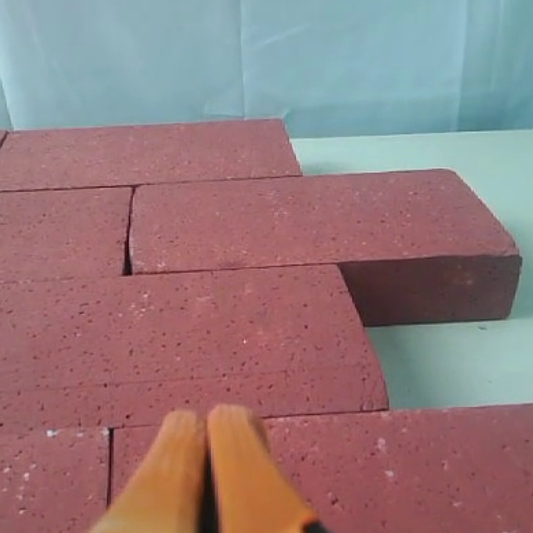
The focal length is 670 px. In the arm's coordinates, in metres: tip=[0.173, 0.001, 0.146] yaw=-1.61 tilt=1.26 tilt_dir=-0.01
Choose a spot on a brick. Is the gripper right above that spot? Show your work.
Brick: pixel (424, 254)
Going straight down, the gripper lands: below the picture
Gap right in the picture ≈ 0.118 m
Gap up in the picture ≈ 0.249 m
Picture right, in the arm's axes = (cos(yaw), sin(yaw)) = (cos(-1.61), sin(-1.61)) = (-0.039, -0.999)
Picture up, in the arm's axes = (-sin(yaw), cos(yaw)) = (0.999, -0.039)
Move = gap right * picture right + gap up * picture up = 0.118 * (-0.039, -0.999) + 0.249 * (0.999, -0.039) = (0.244, -0.128) m
Target = tip + move = (0.173, 0.001) + (0.244, -0.128) = (0.417, -0.127) m
Distance to move = sqrt(0.244^2 + (-0.128)^2) = 0.276 m
Lined up (within 0.02 m)? 0.276 >= 0.02, so no
